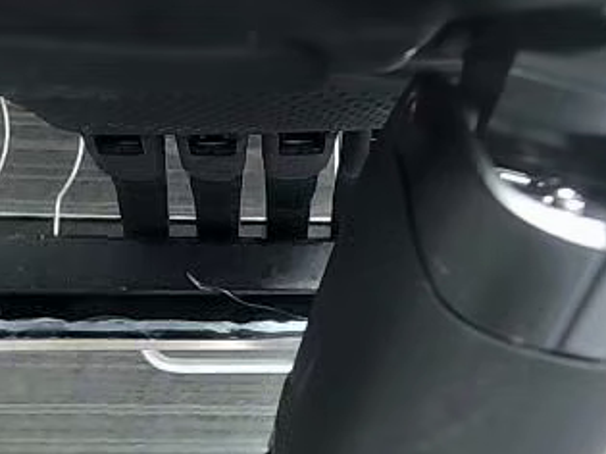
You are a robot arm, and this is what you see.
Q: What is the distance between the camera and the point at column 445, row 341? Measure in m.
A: 0.061 m
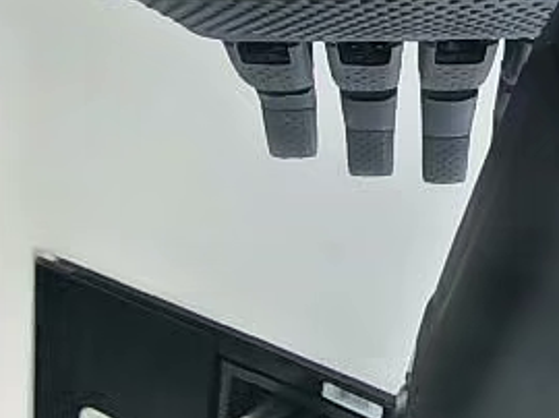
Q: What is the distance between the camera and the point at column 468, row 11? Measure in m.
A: 0.095 m
